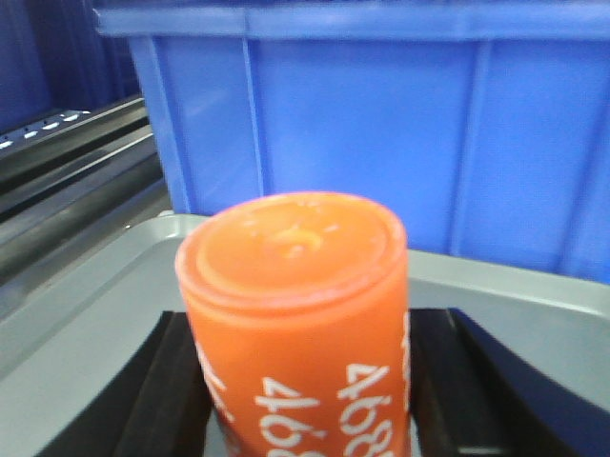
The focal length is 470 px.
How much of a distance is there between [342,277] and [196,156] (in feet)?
0.926

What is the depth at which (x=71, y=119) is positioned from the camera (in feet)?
1.999

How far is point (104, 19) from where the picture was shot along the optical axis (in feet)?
0.978

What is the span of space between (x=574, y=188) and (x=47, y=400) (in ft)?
0.990

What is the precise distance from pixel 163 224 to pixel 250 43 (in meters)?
0.160

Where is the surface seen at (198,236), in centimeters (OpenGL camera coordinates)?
(-2.1, -0.5, -9.4)

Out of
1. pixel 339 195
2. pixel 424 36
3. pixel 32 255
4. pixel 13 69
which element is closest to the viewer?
pixel 339 195

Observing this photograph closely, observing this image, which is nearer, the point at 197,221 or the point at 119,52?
the point at 197,221

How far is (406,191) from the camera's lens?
30.0 cm

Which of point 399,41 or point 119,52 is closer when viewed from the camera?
point 399,41

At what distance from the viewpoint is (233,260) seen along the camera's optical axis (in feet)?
0.280

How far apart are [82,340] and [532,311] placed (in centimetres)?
26.4

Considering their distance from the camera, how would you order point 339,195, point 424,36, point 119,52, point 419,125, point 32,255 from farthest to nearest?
point 119,52
point 32,255
point 419,125
point 424,36
point 339,195

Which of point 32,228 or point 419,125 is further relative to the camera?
point 32,228

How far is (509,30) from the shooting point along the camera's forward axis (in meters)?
0.225

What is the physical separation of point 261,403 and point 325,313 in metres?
0.021

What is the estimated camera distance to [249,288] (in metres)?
0.077

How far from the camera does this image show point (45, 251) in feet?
1.198

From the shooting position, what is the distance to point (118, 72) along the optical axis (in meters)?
0.696

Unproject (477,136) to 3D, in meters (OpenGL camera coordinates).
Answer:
(0.098, 0.043, -0.267)

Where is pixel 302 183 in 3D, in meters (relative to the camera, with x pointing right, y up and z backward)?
(-0.001, 0.020, -0.323)

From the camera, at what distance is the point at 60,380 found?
250mm

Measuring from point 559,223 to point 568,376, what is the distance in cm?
8.7
